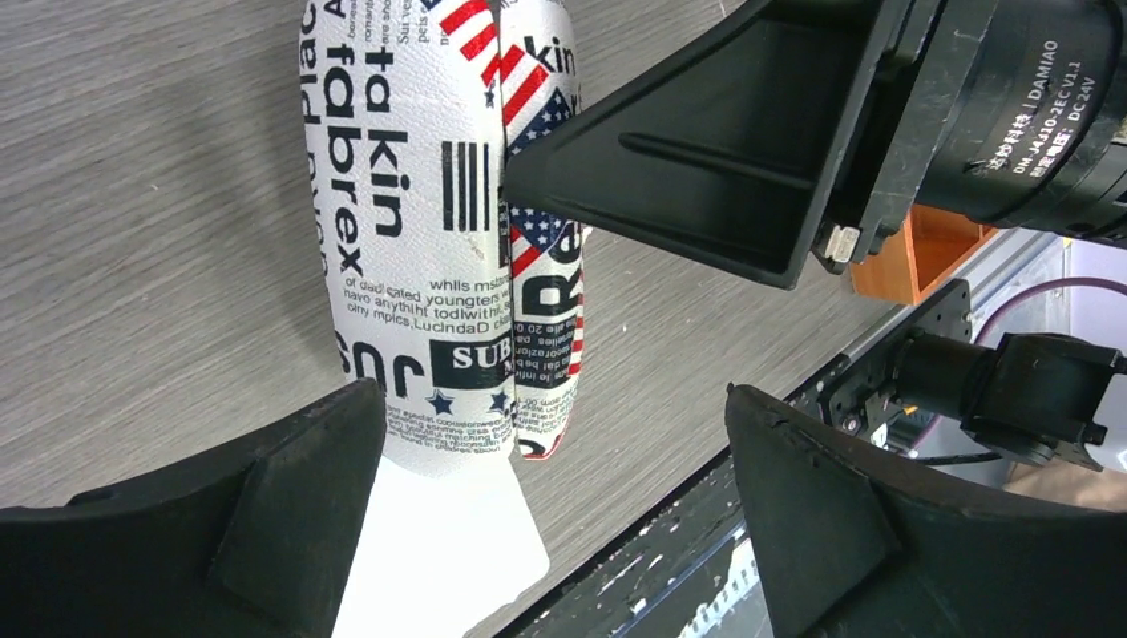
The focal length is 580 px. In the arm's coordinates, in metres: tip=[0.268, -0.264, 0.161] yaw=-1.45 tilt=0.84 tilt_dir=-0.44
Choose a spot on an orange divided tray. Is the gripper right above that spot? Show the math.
Orange divided tray: pixel (937, 239)
Where the gripper would land: (506, 365)
Error right in the picture: about 0.415 m
Error up in the picture: about 0.025 m
Picture right, in the arm's axes = (cos(yaw), sin(yaw)) = (cos(-1.45), sin(-1.45)) = (0.121, -0.993)
Picture up, in the arm's axes = (-sin(yaw), cos(yaw)) = (0.993, 0.121)
Move = error right * picture right + error up * picture up = 0.415 * (0.121, -0.993) + 0.025 * (0.993, 0.121) = (0.075, -0.409) m
New position = tip + move = (0.268, -0.264) + (0.075, -0.409) = (0.343, -0.673) m
Length of the move = sqrt(0.075^2 + (-0.409)^2) = 0.416 m
Lined up (within 0.02 m)? 0.416 >= 0.02, so no
